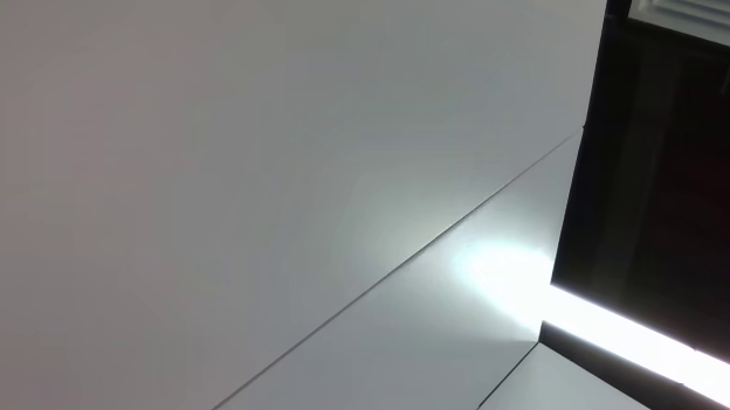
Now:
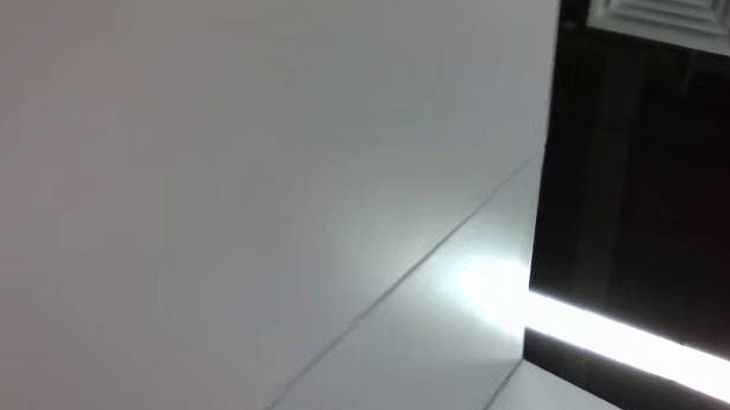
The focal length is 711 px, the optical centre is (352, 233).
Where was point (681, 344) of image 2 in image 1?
[694, 348]
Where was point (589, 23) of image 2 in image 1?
[630, 15]
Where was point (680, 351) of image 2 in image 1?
[693, 354]
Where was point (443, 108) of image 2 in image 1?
[485, 71]
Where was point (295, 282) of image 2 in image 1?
[322, 232]
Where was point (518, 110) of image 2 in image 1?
[559, 84]
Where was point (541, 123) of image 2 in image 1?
[579, 100]
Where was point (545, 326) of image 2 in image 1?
[562, 321]
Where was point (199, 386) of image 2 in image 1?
[220, 325]
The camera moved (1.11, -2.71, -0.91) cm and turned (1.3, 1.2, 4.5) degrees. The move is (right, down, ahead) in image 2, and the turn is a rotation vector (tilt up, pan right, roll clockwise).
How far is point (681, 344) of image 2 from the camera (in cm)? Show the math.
Same point in image 1: (694, 348)
Lens distortion: small
Without the rotation = (694, 348) rotated by (-1.3, -1.2, -4.5) degrees = (686, 337)
Disparity in y = 337 − 344 = -7 px, too small to triangulate
Depth ≈ 264.6 cm
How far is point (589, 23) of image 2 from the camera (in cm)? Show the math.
Same point in image 1: (630, 15)
Lens distortion: small
Without the rotation = (630, 15) rotated by (-1.3, -1.2, -4.5) degrees = (594, 14)
Disparity in y = 14 − 23 = -9 px, too small to triangulate
Depth ≈ 242.9 cm
